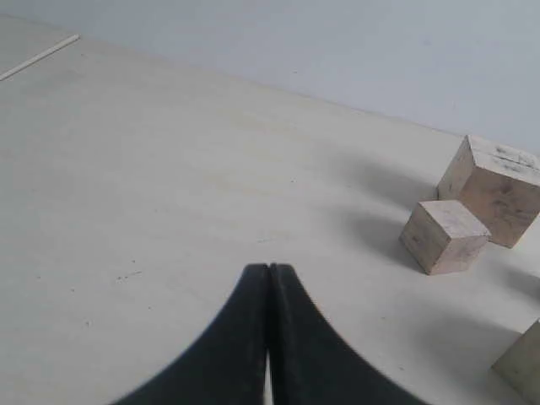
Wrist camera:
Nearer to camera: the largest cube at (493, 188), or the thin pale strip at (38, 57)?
The largest cube.

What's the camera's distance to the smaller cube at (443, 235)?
Around 35.6 cm.

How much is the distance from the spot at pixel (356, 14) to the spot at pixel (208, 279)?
Around 44.8 cm.

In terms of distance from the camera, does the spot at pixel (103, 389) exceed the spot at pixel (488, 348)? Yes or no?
No.

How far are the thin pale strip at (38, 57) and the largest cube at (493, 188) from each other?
Around 61.2 cm.

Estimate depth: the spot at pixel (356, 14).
Around 59.6 cm.

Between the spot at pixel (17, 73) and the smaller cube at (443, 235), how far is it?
Around 55.4 cm.

